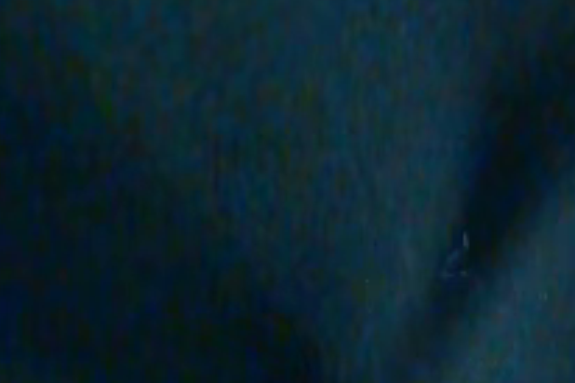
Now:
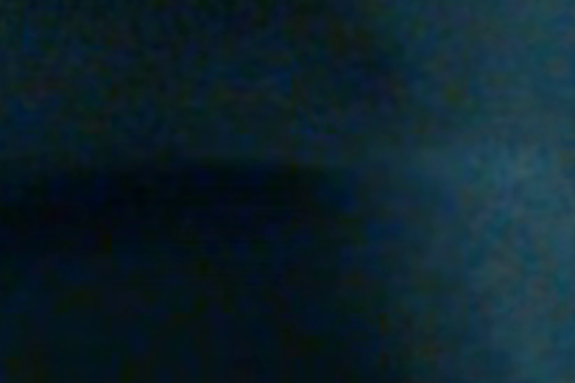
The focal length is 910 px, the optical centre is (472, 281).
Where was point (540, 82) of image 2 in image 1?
out of view
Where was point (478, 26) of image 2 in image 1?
out of view
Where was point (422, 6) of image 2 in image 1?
out of view
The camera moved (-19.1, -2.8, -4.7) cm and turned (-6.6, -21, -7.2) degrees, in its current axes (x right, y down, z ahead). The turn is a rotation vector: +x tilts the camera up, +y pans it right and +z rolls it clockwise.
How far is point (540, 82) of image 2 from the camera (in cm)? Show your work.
Same point in image 1: out of view, so can't triangulate
Depth by eye ~ 12.4 cm
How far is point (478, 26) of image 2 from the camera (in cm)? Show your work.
Same point in image 1: out of view, so can't triangulate
Depth by eye ~ 12.0 cm
